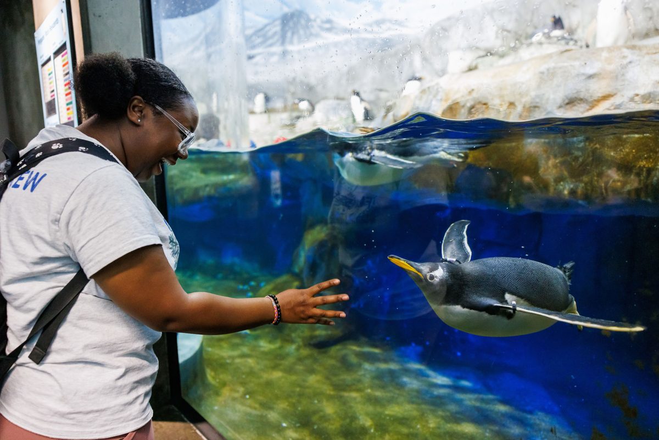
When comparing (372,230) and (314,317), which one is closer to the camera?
(314,317)

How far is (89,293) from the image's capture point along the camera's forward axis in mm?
1173

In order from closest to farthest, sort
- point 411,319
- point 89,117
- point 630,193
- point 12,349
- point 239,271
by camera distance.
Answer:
point 12,349 < point 89,117 < point 630,193 < point 411,319 < point 239,271

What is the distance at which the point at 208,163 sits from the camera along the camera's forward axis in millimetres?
4574

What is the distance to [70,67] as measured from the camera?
331cm

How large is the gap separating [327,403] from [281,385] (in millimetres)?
432

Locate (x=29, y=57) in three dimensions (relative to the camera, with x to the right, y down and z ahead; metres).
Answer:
(-3.50, -1.89, 5.17)

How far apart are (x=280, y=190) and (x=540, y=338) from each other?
2366 millimetres

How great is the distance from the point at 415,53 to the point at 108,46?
2347 millimetres

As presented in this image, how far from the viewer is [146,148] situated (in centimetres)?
139

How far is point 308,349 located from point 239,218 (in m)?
1.41

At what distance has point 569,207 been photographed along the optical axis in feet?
8.57

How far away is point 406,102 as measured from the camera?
268 centimetres

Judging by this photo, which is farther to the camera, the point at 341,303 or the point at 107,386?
the point at 341,303

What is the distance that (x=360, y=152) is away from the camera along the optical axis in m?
3.45

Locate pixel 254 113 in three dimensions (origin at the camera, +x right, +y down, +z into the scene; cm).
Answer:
(-61, -87, 364)

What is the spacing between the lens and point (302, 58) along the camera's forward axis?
3.14 metres

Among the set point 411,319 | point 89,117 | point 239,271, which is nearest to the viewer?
point 89,117

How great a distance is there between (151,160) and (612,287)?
259 centimetres

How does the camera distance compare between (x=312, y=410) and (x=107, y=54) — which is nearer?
(x=107, y=54)

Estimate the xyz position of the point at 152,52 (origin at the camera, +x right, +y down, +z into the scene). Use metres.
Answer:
(-1.43, -1.36, 3.59)

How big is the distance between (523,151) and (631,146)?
0.54m

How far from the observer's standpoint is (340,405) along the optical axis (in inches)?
134
